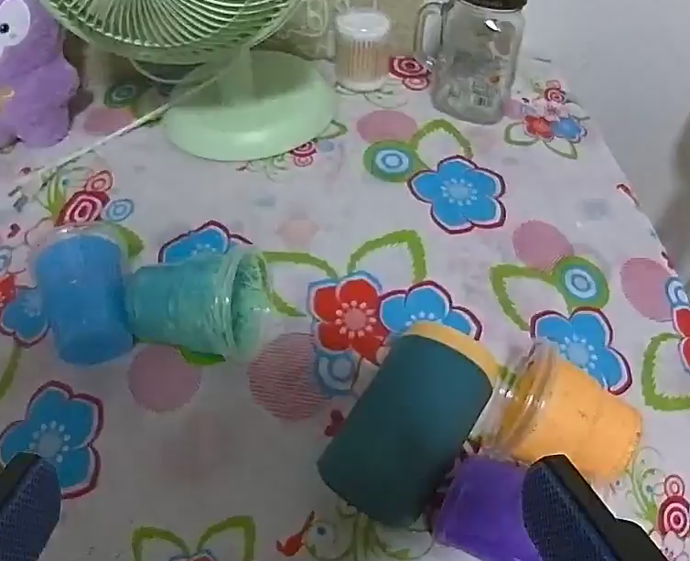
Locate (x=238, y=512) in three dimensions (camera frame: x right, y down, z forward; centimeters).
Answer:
(-6.1, 13.7, 31.0)

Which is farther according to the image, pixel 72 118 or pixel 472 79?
pixel 72 118

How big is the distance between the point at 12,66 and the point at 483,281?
475 millimetres

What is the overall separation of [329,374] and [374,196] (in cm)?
17.0

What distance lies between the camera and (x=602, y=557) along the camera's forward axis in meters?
0.077

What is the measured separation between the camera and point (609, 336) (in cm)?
38.7

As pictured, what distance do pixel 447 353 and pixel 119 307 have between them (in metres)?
0.213

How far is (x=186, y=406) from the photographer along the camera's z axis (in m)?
0.351

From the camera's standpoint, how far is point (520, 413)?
286 millimetres

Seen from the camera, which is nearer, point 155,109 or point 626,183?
point 626,183

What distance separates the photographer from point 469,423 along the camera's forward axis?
12.04 inches

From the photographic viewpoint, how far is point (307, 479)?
0.324 meters

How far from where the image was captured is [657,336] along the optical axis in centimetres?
38.6

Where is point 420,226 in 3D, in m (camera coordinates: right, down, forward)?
(0.061, -0.043, 0.448)

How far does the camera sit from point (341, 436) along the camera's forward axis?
302mm

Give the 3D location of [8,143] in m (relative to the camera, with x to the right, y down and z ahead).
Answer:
(-0.360, -0.153, 0.519)

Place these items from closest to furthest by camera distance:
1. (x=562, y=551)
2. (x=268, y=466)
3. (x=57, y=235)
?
1. (x=562, y=551)
2. (x=268, y=466)
3. (x=57, y=235)

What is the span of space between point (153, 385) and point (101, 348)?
4.4 centimetres

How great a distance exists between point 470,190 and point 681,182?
0.596 meters

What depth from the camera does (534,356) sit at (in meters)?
0.325

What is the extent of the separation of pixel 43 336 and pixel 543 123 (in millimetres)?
502

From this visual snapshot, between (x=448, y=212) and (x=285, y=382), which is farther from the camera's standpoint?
(x=448, y=212)

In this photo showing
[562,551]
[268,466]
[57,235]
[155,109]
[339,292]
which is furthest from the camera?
[155,109]
